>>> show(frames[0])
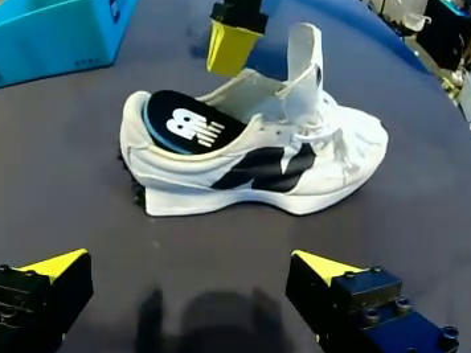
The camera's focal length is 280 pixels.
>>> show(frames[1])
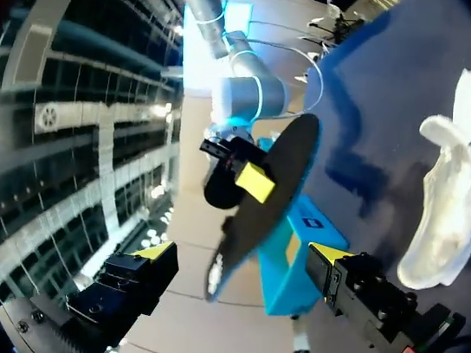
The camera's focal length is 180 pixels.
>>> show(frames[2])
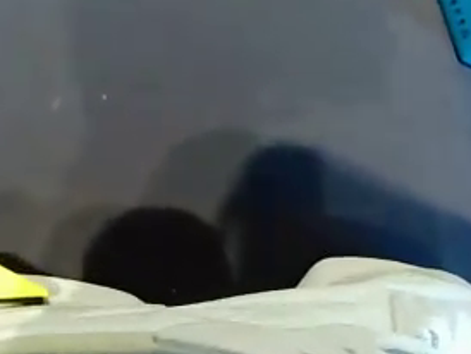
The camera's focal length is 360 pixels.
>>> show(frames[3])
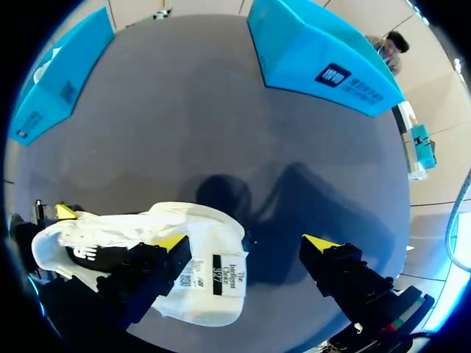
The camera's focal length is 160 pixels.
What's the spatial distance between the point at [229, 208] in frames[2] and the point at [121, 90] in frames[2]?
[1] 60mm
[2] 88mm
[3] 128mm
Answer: 2
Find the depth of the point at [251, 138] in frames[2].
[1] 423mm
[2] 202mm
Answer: 2
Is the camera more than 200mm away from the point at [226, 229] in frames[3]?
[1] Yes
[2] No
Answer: 2
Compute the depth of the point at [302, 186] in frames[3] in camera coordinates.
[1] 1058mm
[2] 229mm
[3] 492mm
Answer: 2
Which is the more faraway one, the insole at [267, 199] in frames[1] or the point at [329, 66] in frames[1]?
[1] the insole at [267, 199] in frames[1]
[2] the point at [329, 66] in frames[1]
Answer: 2
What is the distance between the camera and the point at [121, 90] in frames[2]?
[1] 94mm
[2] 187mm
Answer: 2
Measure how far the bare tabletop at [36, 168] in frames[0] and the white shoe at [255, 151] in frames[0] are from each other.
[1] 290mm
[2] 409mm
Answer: 1
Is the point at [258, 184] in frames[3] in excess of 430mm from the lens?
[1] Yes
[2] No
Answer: 2
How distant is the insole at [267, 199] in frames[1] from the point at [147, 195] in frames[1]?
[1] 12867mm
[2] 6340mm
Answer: 2
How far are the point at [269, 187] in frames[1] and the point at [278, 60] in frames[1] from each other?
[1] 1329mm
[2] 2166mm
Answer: 2
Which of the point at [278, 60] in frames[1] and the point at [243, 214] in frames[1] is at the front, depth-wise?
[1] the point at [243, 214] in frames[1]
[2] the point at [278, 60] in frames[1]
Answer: 1
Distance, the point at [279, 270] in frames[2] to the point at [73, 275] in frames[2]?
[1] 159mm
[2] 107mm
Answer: 2
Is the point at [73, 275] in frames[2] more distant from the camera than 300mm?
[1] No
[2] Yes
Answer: 1
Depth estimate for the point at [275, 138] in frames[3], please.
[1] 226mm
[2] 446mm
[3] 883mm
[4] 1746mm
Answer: 1
